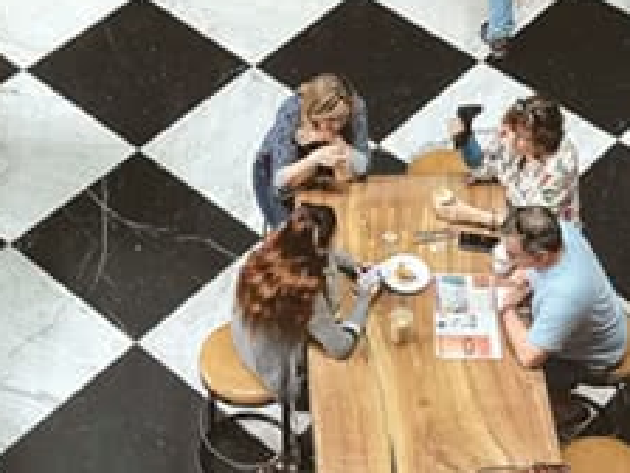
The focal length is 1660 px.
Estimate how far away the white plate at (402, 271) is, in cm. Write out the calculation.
Edge pixels: (378, 273), (433, 273)
True size ≈ 17.0 cm
Size in the image = 433 - 378 = 55 px
Depth = focal length × true size / size in the image = 1660 × 17.0 / 55 = 513.1 cm
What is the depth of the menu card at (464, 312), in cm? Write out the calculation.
Edge pixels: (468, 275), (468, 360)
True size ≈ 26.0 cm
Size in the image = 360 - 275 = 85 px
Depth = focal length × true size / size in the image = 1660 × 26.0 / 85 = 507.8 cm
